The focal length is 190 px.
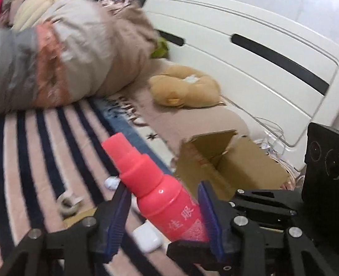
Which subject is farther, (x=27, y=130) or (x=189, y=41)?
(x=189, y=41)

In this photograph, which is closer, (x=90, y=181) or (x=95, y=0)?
(x=90, y=181)

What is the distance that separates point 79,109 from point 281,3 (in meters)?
1.115

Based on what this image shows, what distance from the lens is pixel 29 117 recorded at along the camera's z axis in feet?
1.514

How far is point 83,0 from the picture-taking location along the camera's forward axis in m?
0.484

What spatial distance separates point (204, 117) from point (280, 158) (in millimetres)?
404

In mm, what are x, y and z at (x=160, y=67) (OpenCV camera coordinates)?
(-40, -333, 852)

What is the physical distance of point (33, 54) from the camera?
39.8 centimetres

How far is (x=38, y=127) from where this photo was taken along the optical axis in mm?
449

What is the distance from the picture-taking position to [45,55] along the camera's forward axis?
0.427 meters

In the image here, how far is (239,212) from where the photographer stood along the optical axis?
0.495 ft

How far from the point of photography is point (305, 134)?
63.4 cm

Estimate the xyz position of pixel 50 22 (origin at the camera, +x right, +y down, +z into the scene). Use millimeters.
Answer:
(-398, -389, 455)

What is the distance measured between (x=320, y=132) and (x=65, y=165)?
453 millimetres

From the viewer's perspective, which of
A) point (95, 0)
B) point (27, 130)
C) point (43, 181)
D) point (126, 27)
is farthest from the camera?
point (95, 0)

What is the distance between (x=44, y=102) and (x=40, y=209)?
367mm

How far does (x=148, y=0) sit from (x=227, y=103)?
1120 mm

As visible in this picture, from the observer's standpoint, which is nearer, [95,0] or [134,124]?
[134,124]

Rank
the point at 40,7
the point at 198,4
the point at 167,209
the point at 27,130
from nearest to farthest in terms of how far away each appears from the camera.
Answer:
the point at 167,209 → the point at 27,130 → the point at 198,4 → the point at 40,7

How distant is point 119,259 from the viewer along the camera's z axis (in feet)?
0.860

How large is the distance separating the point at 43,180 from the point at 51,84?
32.5cm

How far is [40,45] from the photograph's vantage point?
408 millimetres

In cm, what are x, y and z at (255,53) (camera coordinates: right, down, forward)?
(40.0, -38.8, 75.1)
